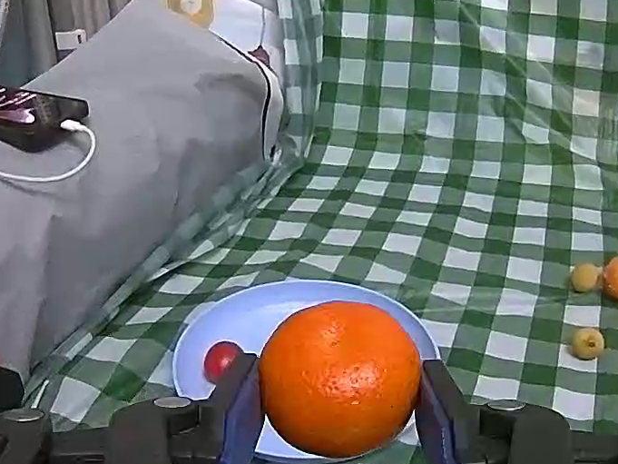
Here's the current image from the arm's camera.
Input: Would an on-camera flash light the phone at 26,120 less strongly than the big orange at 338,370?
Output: yes
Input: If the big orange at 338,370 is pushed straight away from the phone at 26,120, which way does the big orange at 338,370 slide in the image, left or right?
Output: right
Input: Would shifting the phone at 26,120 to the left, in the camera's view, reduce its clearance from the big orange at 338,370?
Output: no
